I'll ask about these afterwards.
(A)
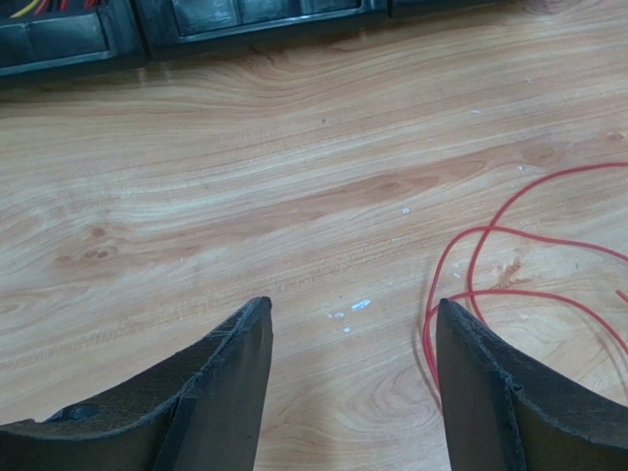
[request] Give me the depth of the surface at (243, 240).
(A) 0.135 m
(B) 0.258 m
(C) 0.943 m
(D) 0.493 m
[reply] (B)
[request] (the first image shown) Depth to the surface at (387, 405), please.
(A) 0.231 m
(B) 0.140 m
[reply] (A)
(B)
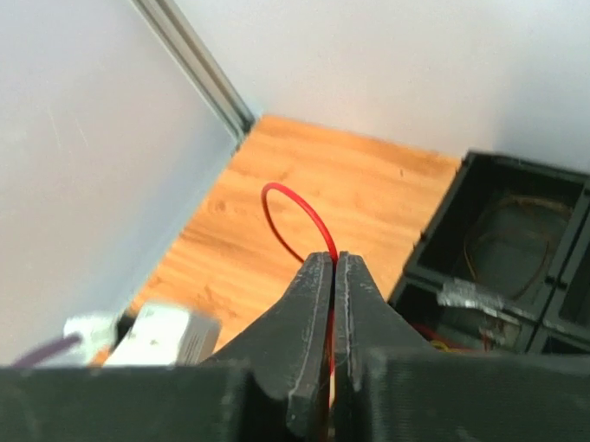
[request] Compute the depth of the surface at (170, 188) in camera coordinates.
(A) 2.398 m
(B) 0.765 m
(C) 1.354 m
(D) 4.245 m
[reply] (B)
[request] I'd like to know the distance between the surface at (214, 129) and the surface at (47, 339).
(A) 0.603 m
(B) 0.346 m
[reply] (B)
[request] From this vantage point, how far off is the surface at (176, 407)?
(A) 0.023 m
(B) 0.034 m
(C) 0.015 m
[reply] (B)
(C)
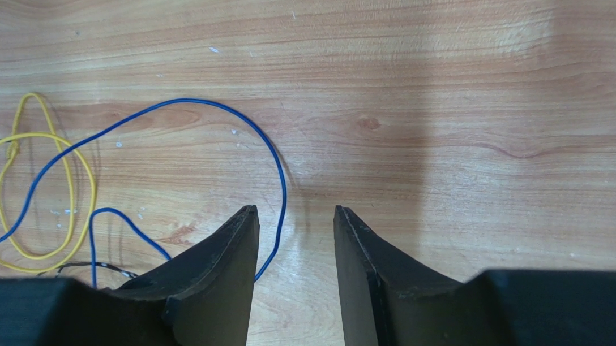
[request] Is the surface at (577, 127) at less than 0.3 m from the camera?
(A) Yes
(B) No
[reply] (A)
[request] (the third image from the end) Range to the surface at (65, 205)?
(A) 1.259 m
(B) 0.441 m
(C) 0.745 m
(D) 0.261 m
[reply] (D)
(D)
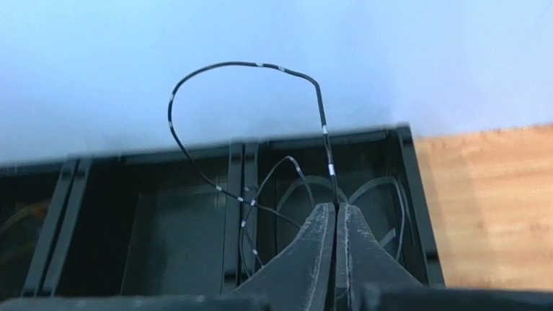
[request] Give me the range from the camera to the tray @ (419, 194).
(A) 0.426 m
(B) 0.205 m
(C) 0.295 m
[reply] (C)
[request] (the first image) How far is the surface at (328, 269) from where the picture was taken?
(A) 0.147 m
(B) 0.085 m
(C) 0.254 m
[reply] (C)
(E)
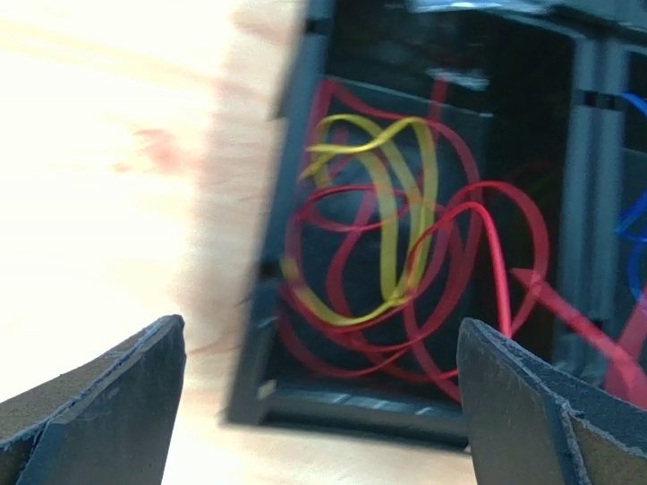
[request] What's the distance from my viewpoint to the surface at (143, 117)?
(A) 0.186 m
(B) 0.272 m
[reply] (B)
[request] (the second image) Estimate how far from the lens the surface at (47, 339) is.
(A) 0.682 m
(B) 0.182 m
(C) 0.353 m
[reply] (A)
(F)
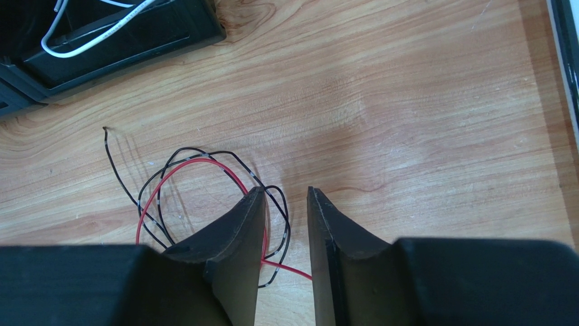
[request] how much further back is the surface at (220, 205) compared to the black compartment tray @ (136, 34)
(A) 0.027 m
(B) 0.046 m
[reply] (B)
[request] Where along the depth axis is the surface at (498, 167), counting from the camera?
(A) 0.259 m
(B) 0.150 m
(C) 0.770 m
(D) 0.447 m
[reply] (B)
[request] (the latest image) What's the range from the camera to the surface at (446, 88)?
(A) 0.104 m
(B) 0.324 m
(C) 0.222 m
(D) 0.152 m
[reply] (D)
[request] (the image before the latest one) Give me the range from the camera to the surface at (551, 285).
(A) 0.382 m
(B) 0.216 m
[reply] (B)
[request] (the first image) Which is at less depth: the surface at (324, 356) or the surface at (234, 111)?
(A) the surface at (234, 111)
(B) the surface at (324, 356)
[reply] (B)
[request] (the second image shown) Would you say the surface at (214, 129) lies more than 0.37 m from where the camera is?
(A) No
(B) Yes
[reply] (B)
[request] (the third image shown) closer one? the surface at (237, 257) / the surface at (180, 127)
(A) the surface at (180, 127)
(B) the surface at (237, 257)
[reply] (B)
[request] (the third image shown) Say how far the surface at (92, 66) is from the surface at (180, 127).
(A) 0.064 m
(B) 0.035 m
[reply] (A)
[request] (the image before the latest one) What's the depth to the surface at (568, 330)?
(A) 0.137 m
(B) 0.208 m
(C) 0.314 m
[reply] (B)
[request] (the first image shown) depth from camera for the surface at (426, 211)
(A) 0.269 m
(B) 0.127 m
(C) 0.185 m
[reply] (A)
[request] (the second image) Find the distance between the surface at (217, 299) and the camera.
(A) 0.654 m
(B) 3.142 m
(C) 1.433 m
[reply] (A)
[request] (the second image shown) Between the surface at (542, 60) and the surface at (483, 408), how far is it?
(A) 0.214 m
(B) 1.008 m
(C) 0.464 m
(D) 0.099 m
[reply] (C)
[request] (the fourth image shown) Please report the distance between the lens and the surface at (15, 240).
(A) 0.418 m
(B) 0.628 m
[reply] (A)
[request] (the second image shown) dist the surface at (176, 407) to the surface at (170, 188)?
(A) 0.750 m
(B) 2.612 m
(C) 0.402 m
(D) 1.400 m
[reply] (A)
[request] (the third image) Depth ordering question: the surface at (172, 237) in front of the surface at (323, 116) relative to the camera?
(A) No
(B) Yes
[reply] (A)
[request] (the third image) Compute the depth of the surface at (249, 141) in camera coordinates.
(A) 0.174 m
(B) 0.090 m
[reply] (A)
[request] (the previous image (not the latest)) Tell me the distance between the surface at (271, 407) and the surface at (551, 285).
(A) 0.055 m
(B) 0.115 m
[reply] (B)
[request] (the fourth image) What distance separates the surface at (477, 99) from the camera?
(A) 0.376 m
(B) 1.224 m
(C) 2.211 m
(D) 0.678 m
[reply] (A)
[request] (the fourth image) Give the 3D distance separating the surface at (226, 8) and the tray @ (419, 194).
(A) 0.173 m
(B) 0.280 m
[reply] (A)
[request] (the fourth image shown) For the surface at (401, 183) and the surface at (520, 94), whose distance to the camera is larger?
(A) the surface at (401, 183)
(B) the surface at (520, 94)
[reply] (B)
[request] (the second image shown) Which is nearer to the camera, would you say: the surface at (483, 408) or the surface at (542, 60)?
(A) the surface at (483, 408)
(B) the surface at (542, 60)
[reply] (A)
